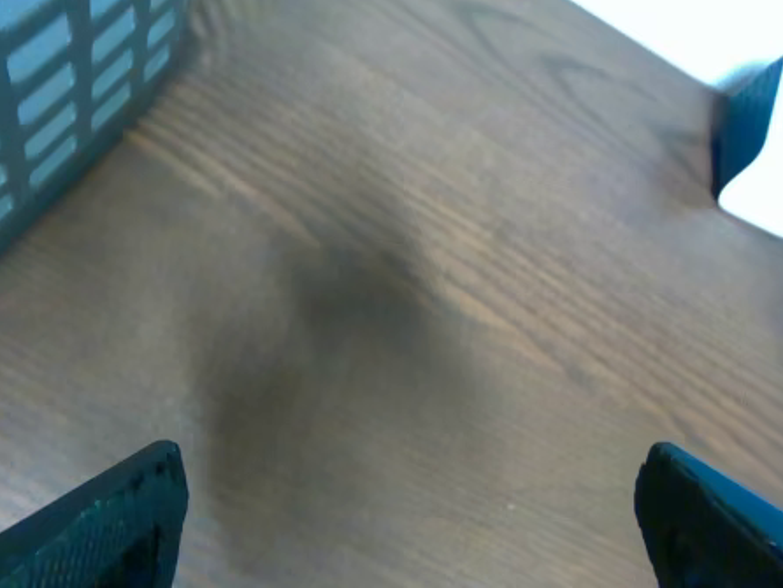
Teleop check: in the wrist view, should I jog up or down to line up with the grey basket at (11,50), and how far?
up by 5.8cm
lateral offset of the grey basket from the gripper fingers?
left by 11.3cm
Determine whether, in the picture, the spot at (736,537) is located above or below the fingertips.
below
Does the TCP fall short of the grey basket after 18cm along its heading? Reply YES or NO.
NO
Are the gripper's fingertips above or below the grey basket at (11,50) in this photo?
below
